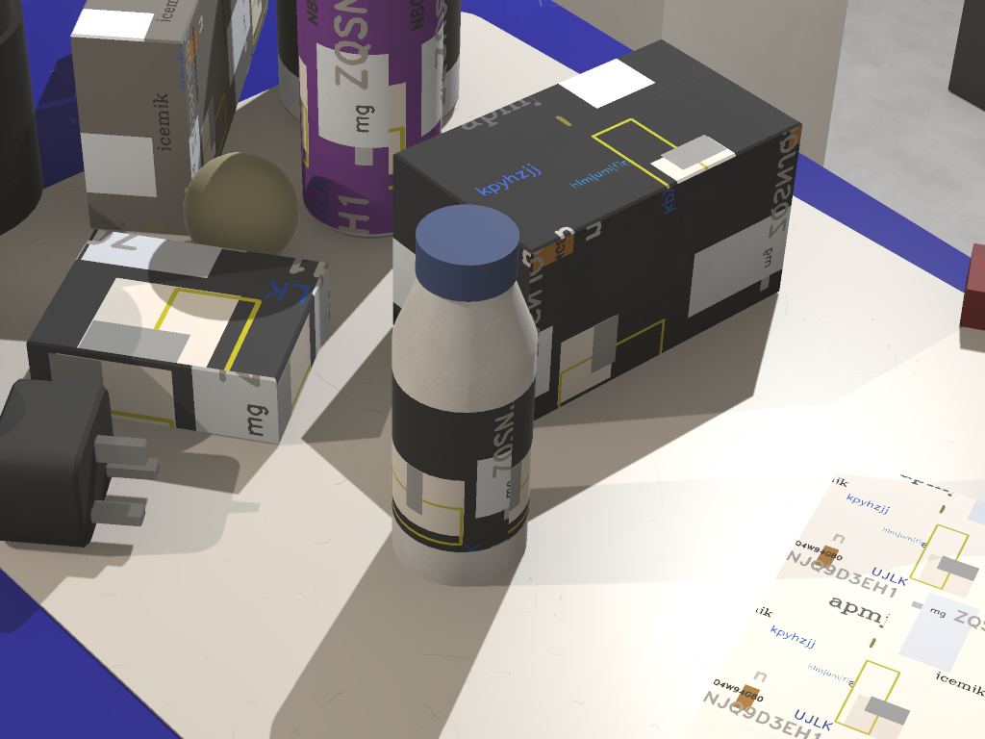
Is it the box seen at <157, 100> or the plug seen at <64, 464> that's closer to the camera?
The plug
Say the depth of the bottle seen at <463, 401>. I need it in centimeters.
64.5 cm
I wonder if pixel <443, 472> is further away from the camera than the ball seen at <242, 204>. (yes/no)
No
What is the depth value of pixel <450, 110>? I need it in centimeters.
89.8 cm
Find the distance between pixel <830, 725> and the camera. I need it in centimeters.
65.3 cm
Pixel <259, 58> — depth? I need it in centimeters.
93.7 cm
